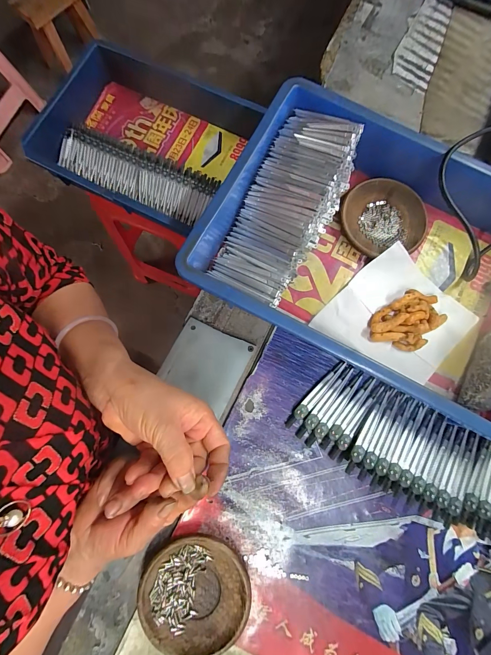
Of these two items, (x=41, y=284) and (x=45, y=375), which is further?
(x=41, y=284)

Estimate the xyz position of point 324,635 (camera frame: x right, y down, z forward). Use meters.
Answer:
(0.086, 0.335, 0.307)

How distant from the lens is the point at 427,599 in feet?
1.02

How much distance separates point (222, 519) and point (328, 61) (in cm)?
66.5

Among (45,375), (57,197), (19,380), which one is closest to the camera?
(19,380)

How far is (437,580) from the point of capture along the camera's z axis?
1.033 ft

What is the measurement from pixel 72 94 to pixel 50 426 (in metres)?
0.73

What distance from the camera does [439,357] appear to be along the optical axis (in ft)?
1.17

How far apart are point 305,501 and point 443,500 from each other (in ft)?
0.50

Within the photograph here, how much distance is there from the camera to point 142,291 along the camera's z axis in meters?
1.03

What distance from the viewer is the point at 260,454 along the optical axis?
1.116 ft

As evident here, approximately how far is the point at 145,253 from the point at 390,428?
97.8cm

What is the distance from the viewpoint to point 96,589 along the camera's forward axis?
0.31m

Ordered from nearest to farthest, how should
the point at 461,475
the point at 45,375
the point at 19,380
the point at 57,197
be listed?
1. the point at 19,380
2. the point at 45,375
3. the point at 461,475
4. the point at 57,197

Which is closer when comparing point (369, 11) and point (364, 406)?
point (364, 406)

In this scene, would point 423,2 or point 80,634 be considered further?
point 423,2

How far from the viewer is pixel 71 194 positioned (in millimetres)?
1045

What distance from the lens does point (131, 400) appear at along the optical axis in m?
0.23

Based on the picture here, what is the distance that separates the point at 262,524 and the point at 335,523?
0.282ft

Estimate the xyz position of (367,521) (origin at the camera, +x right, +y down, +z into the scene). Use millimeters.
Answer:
(142, 225, 327)

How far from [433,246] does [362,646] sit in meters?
0.48

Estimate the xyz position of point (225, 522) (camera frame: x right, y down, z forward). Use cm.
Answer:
(-2.3, 22.5, 32.5)

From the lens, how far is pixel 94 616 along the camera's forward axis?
0.31 m
